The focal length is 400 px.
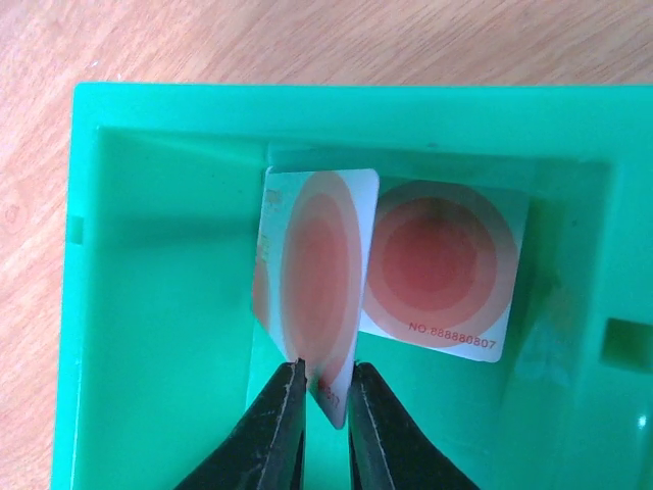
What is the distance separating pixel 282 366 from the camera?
0.088 meters

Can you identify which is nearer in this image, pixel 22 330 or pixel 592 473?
pixel 592 473

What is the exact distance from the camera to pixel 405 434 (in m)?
0.061

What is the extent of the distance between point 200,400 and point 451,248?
10.1 centimetres

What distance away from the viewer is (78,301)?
97 millimetres

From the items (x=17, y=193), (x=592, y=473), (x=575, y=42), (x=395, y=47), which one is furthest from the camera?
(x=17, y=193)

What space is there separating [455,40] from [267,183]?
81 mm

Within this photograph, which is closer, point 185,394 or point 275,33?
point 185,394

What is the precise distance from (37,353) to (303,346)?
0.205m

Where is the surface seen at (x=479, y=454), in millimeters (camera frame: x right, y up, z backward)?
(52, -71, -134)

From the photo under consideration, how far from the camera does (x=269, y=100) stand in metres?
0.074

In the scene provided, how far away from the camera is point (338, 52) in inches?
5.91

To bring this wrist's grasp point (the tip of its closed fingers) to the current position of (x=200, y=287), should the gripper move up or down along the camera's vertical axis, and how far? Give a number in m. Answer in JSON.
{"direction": "up", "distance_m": 0.019}

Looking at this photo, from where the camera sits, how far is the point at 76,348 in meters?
0.098

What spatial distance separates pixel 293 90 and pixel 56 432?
0.104m

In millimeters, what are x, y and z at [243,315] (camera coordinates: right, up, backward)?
(-32, -29, -159)

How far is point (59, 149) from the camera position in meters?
0.213

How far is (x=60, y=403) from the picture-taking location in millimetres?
101

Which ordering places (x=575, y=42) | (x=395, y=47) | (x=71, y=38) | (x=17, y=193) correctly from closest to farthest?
(x=575, y=42) < (x=395, y=47) < (x=71, y=38) < (x=17, y=193)

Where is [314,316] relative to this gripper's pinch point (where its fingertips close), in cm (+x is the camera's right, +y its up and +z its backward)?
(-0.3, 1.5, -0.8)

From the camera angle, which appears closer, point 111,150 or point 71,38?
point 111,150

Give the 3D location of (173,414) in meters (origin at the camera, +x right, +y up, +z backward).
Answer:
(-0.049, -0.057, -0.131)

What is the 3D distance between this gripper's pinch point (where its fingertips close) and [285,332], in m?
0.029

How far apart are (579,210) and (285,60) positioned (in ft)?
0.410

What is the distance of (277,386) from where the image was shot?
7.8cm

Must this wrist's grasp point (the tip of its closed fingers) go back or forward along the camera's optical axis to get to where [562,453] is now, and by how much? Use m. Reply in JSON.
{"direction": "back", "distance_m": 0.037}
